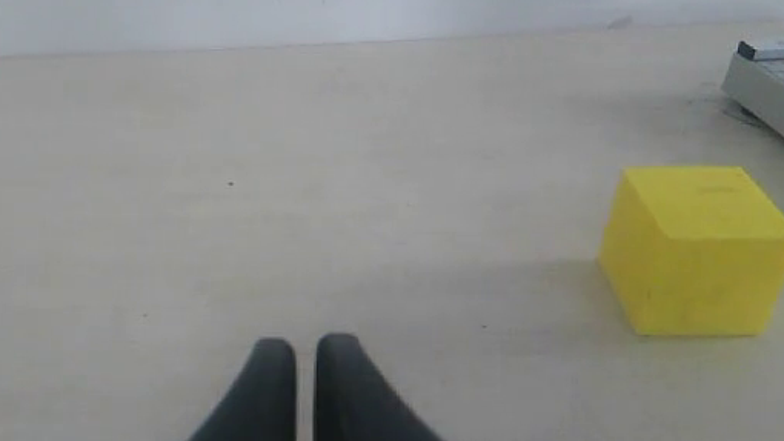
- What's the horizontal offset of the yellow cube from the tool tip in this view?
- Right: 17.6 centimetres.
- How much approach distance remains between the fingertips and the yellow cube?
- 21.6 centimetres.
